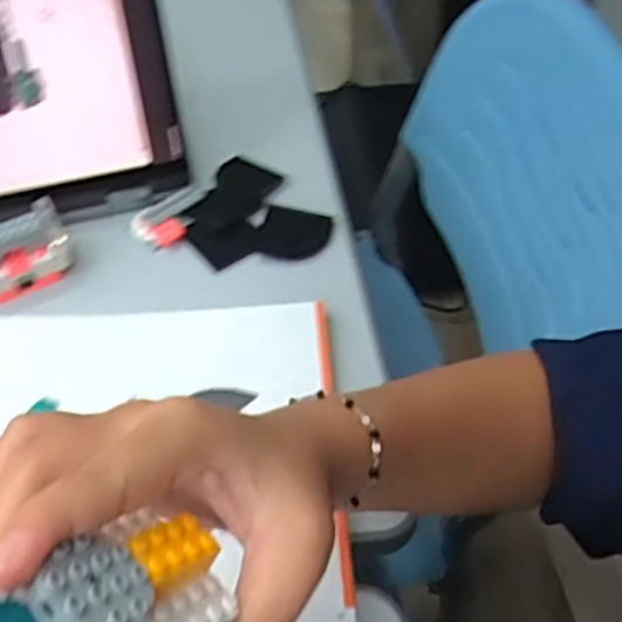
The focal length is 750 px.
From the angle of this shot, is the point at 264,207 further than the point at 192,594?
Yes

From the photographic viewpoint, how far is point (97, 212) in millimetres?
518

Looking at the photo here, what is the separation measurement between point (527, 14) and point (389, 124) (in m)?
0.737

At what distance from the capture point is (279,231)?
0.513 metres

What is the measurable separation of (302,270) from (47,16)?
0.227 metres

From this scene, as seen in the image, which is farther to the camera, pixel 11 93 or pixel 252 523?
pixel 11 93

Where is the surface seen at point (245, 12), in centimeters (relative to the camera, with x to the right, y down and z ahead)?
(-8.2, -37.0, 91.7)

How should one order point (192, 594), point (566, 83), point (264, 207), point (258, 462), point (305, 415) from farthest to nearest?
point (566, 83), point (264, 207), point (305, 415), point (258, 462), point (192, 594)

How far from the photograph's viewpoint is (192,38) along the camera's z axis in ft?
3.156

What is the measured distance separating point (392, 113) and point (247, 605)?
128.0 cm

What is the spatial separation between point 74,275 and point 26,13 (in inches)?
6.59

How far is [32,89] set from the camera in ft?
1.540

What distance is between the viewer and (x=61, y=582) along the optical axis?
7.00 inches

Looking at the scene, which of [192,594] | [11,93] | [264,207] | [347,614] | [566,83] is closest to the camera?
[192,594]

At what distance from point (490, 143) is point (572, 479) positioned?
1.309 feet

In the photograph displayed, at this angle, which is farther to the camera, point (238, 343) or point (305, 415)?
point (238, 343)

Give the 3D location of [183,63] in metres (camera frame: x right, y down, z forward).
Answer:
(-0.176, -0.339, 1.007)

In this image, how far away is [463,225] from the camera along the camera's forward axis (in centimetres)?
69.2

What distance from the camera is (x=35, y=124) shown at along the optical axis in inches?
18.98

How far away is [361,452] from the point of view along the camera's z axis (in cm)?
30.3

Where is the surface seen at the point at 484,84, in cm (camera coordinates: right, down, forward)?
(15.2, -20.3, 69.2)

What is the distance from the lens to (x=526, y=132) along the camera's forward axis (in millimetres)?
651

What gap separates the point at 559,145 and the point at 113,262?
14.11 inches
